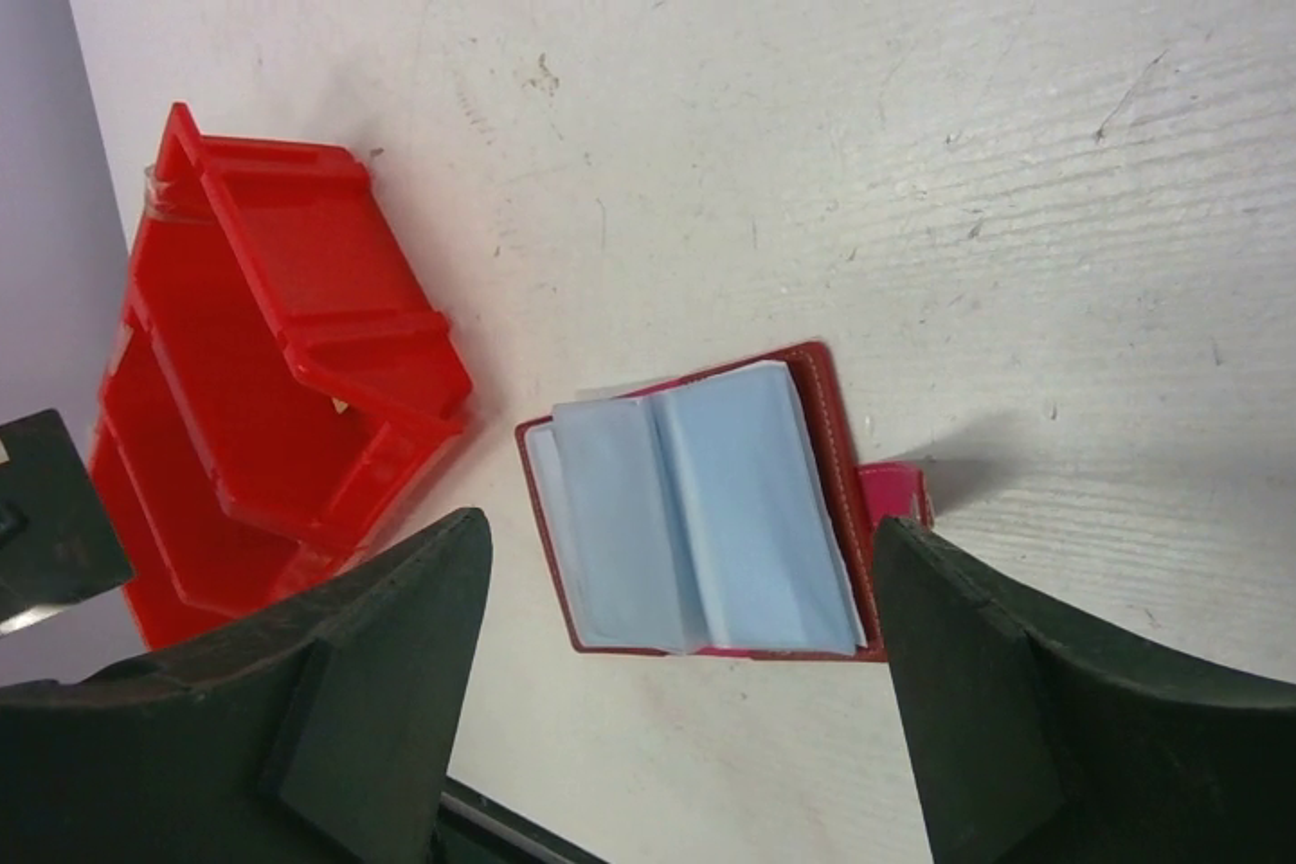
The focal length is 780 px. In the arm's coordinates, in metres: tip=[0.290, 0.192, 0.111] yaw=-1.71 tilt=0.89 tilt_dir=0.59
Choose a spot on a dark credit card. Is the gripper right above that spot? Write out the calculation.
Dark credit card: at (13, 467)
Going straight down, the gripper lands at: (913, 423)
Offset right in the image ≈ -0.337 m
Offset up in the image ≈ -0.045 m
Image right, in the arm's axes = (cos(yaw), sin(yaw)) = (cos(-1.71), sin(-1.71)) = (-0.139, -0.990)
Image up, in the arm's axes = (-sin(yaw), cos(yaw)) = (0.990, -0.139)
Move = offset right * image right + offset up * image up = -0.337 * (-0.139, -0.990) + (-0.045) * (0.990, -0.139) = (0.002, 0.340) m
Target = tip + move = (0.290, 0.192) + (0.002, 0.340) = (0.292, 0.532) m
Distance to move = sqrt(0.002^2 + 0.340^2) = 0.340 m
Lined up (within 0.02 m)? 0.340 >= 0.02, so no
